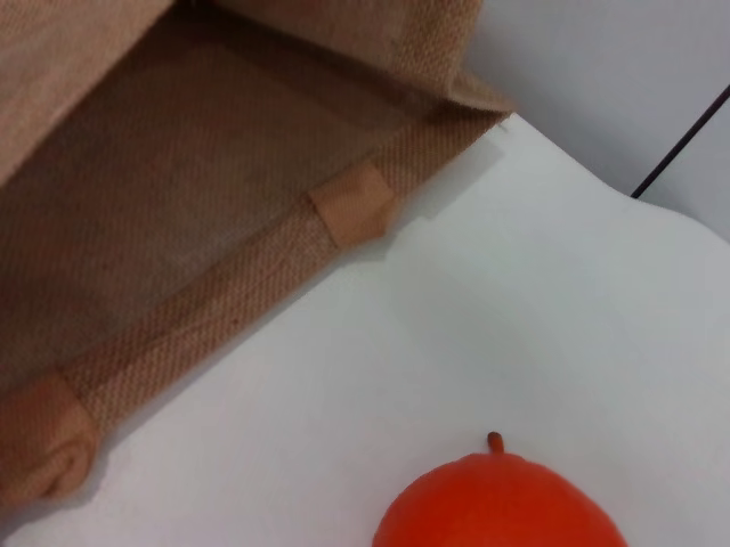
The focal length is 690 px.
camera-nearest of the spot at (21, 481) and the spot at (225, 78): The spot at (21, 481)
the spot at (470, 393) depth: 29.2 cm
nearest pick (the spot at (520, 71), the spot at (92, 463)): The spot at (92, 463)
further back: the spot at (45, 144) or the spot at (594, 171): The spot at (594, 171)
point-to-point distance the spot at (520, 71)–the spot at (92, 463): 30.8 cm
